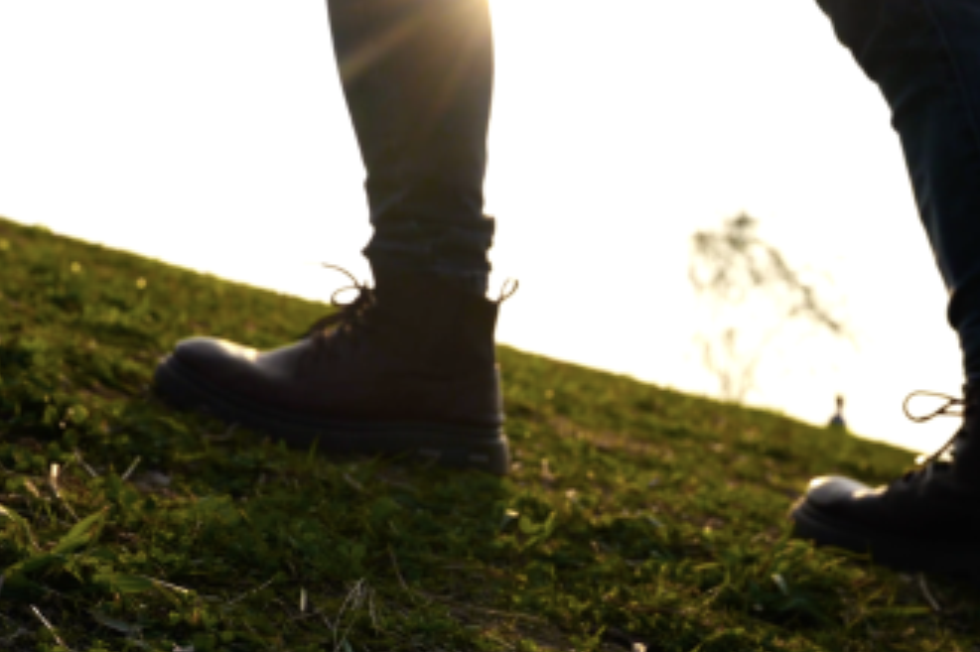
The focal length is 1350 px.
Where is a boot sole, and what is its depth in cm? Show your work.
Pixel: (341, 427)
Endpoints: (153, 388), (507, 459)
Size in the image = sqrt((507 - 153)**2 + (459 - 388)**2) = 361 px
True size ~ 29.1 cm
Depth = focal length * true size / size in the image = 1350 * 29.1 / 361 = 108.8 cm
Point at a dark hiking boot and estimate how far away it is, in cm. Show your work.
Pixel: (364, 376)
Endpoints: (153, 385), (495, 373)
Size in the image = sqrt((495 - 153)**2 + (385 - 373)**2) = 342 px
True size ~ 27.4 cm
Depth = focal length * true size / size in the image = 1350 * 27.4 / 342 = 108.2 cm
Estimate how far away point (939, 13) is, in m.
0.935
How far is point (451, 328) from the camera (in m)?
1.078
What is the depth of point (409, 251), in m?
1.053
